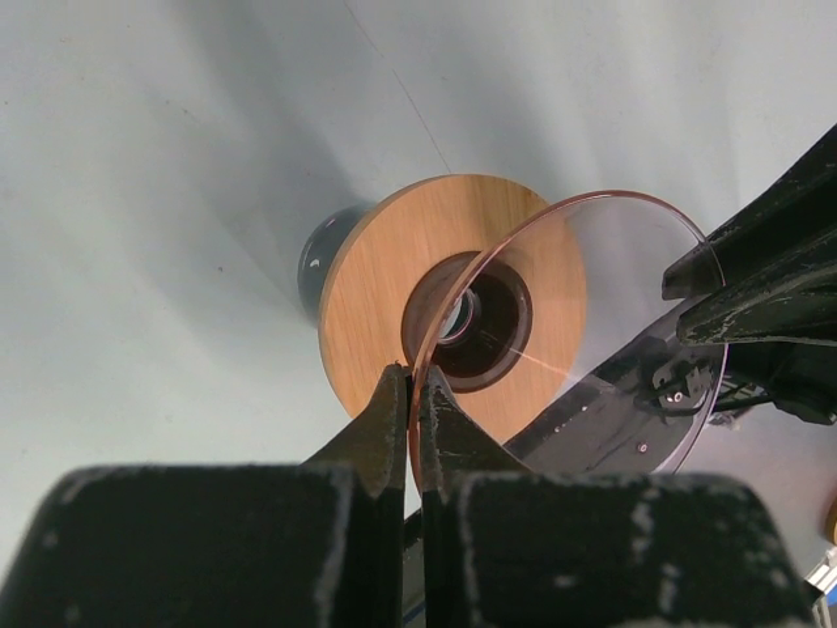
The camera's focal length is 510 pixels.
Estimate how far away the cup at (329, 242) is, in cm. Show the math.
Real size ≈ 6.5 cm
Edges: (302, 302), (346, 208)
Size in pixels = √((346 - 302)² + (302 - 208)²) = 104 px
Distance from the camera = focal length · real size / size in pixels = 510 · 6.5 / 104 = 31.9 cm
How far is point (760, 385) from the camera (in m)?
0.45
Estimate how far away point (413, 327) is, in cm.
19.7
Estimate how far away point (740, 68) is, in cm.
42.4
